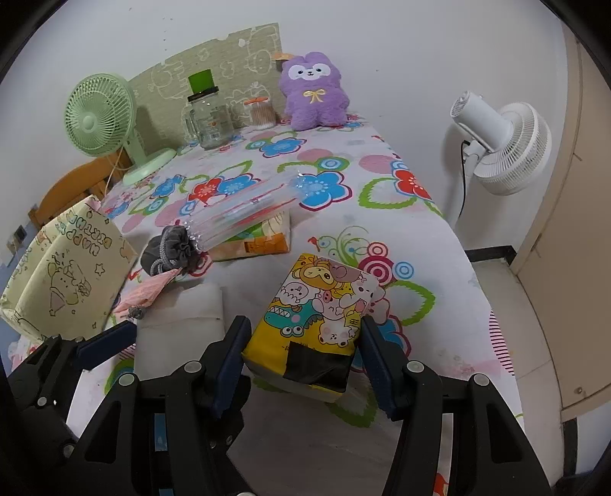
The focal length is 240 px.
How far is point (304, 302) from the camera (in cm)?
11.7
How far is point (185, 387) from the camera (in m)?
0.063
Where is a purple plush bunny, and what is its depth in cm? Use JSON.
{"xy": [317, 99], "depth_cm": 38.8}
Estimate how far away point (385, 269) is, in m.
0.169
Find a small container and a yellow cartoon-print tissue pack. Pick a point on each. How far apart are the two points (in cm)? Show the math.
Small container: at (259, 107), depth ~ 44.0 cm
Yellow cartoon-print tissue pack: at (302, 348), depth ~ 10.0 cm
Difference in the image plane ~ 39.7 cm
Depth difference = 44.0 - 10.0 = 34.0 cm
Straight-line distance = sqrt(difference in the image plane**2 + depth difference**2) = sqrt(39.7**2 + 34.0**2) = 52.3 cm
